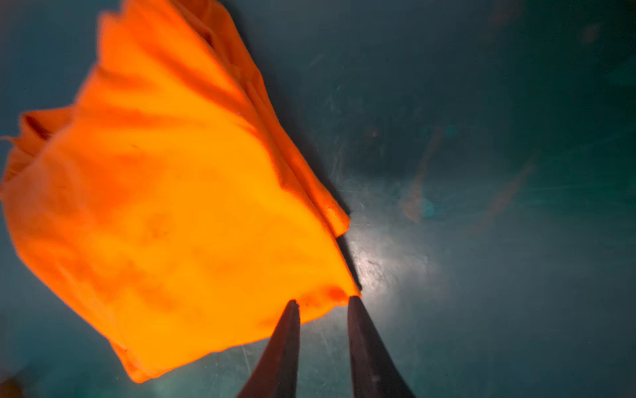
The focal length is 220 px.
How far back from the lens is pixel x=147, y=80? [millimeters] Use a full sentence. The photo places pixel x=147, y=80 at a depth of 123 mm.
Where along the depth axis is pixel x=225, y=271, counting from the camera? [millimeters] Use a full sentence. From where the picture was taken, pixel x=225, y=271 is about 146 mm away.
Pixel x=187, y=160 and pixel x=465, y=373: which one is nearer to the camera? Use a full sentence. Of pixel x=465, y=373 and pixel x=187, y=160, the one nearer the lens is pixel x=187, y=160.
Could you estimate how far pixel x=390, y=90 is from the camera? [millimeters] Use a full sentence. The range from the camera to pixel x=390, y=90 is 130 mm.
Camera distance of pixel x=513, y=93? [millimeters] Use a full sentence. The range from the camera to pixel x=513, y=93 is 119 mm.
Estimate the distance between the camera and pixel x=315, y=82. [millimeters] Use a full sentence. The depth at pixel x=315, y=82 is 137 mm.
